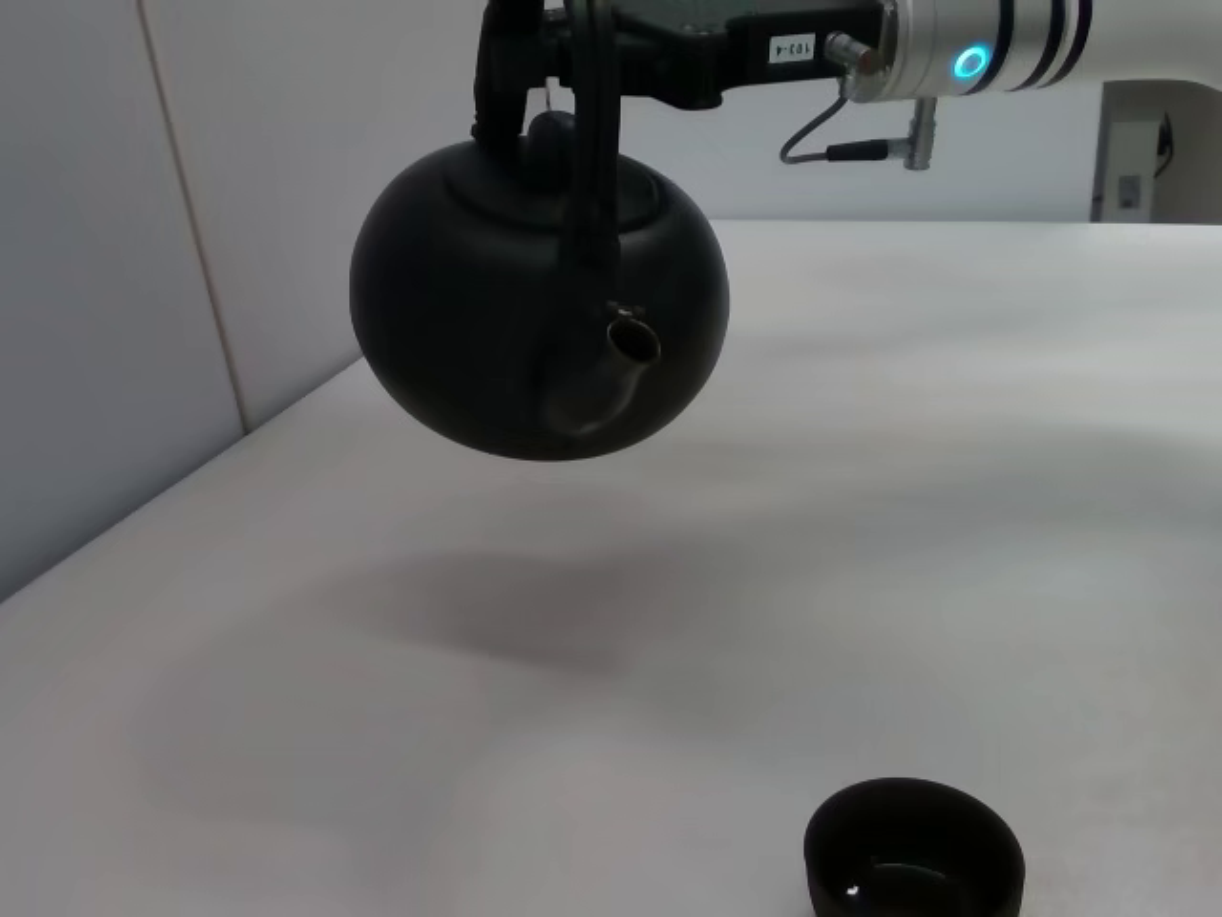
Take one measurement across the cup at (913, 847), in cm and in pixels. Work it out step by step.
Physical size ≈ 5.1 cm
Edge pixels: (804, 847), (1020, 847)
Size in the image = 1020 − 804 = 216 px
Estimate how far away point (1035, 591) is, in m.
0.43
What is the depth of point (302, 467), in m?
0.59
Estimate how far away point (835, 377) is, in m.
0.62
